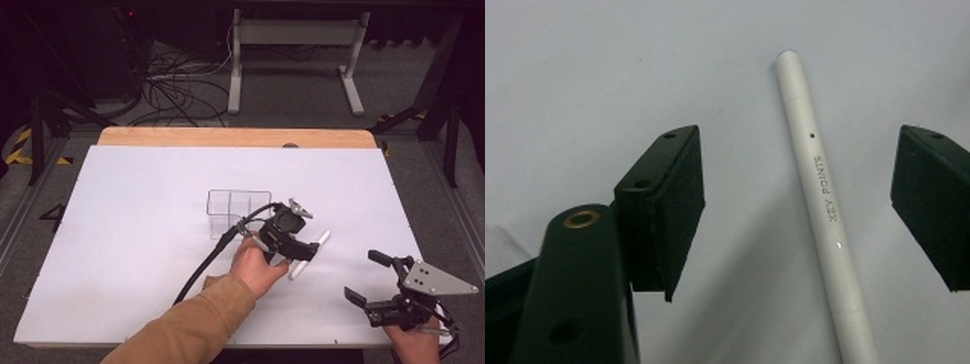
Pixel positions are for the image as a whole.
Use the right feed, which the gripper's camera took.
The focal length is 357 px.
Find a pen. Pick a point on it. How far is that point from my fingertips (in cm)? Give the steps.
Where the fingertips would meet: at (805, 173), depth ≈ 11.2 cm
Pen: at (823, 201), depth ≈ 14.9 cm
Ahead = object depth − fingertip depth = 14.9 − 11.2 = 3.7 cm
Right of the fingertips ≈ 1.1 cm
Down from the fingertips ≈ 1.2 cm
Total distance = √(ahead² + right² + down²) = √(3.7² + 1.1² + 1.2²) = 4.0 cm
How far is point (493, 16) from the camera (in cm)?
17.9
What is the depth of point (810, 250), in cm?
15.2
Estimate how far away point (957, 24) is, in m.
0.212
